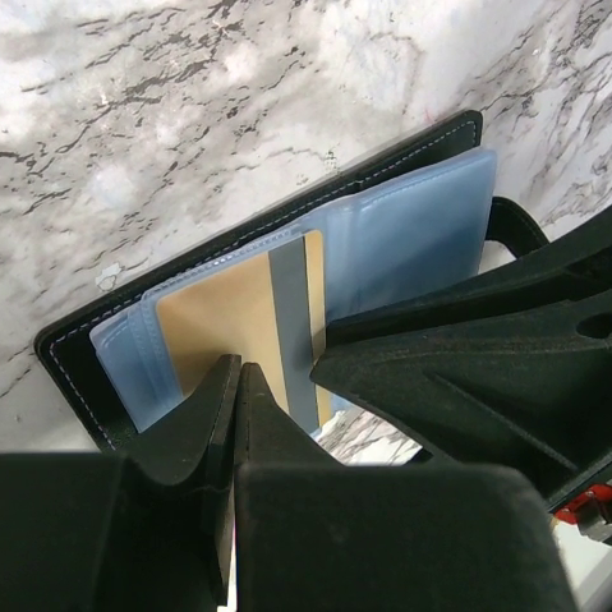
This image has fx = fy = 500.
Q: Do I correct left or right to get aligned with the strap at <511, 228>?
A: Going by the photo, right.
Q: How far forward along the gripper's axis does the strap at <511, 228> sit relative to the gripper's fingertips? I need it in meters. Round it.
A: That'd be 0.07 m.
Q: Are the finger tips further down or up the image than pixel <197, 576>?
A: In the image, the finger tips appear further up.
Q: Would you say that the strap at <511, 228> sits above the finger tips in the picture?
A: Yes.
